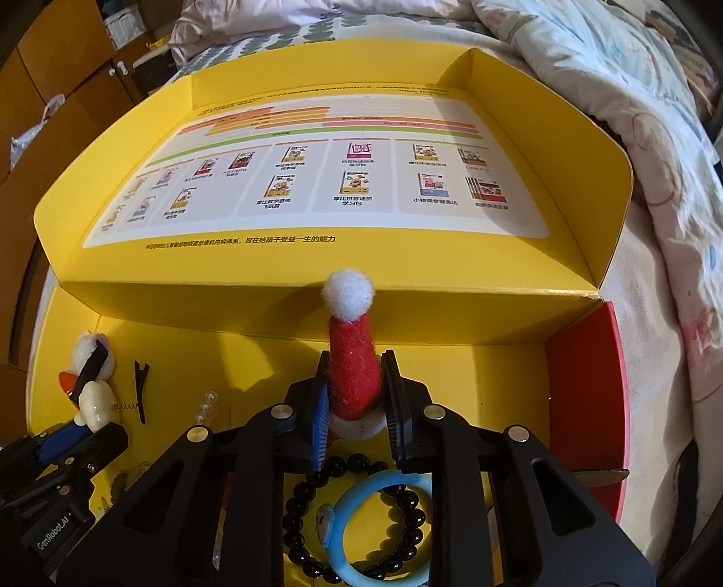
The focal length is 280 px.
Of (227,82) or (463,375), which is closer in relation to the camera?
(463,375)

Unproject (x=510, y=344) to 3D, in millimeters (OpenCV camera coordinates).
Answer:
(79, 28, 128)

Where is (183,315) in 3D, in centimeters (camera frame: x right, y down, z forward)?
(-9.2, 1.3, 12.8)

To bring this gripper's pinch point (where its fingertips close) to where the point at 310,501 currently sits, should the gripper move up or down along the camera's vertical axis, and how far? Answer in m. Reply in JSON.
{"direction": "down", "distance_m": 0.056}

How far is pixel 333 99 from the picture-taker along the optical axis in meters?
0.197

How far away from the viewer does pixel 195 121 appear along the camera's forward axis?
21.6 cm

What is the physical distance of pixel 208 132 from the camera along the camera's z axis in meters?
0.187

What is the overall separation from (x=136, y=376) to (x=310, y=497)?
5.06 inches

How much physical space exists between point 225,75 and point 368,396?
0.339 metres

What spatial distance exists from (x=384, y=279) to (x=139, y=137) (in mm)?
270

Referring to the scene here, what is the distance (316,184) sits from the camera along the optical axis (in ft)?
0.405

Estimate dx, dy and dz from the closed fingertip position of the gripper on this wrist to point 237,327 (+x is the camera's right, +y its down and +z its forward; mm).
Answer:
(-62, -18, 4)

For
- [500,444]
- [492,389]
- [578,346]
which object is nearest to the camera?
[500,444]

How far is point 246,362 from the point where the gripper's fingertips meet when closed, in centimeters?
5.9

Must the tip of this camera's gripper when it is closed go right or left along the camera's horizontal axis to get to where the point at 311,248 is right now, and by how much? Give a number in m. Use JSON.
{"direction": "left", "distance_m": 0.018}

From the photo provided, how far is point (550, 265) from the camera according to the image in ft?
0.300

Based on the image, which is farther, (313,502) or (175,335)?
(175,335)

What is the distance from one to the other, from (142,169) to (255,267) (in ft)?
0.620

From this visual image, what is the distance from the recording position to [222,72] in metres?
0.216

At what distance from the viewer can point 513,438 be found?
61mm

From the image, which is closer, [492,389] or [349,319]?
[349,319]

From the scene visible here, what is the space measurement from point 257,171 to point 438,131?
11.4 cm

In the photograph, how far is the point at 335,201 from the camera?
115 mm

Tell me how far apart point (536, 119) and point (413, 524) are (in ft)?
0.703

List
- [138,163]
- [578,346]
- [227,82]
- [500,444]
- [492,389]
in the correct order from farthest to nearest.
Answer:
1. [227,82]
2. [138,163]
3. [492,389]
4. [578,346]
5. [500,444]

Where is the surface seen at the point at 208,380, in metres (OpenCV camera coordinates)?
(-0.081, 0.049, 0.131)

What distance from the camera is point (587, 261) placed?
0.090 meters
